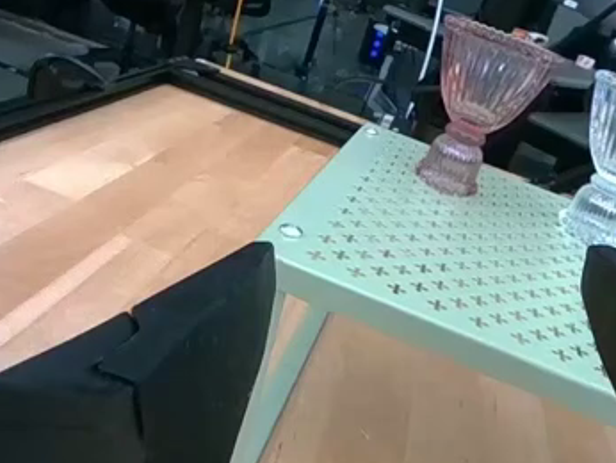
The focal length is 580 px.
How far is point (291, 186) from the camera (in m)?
0.604
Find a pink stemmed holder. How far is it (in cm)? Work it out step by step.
Position in the image: (497, 66)
Edges: (444, 193), (504, 33)
Apparent size = √((504 - 444)² + (193 - 33)²) = 171 px
Actual size ≈ 9.2 cm
Distance from the camera = focal length × actual size / apparent size = 580 × 9.2 / 171 = 31.2 cm
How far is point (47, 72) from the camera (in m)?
0.613
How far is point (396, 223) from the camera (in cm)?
26.5
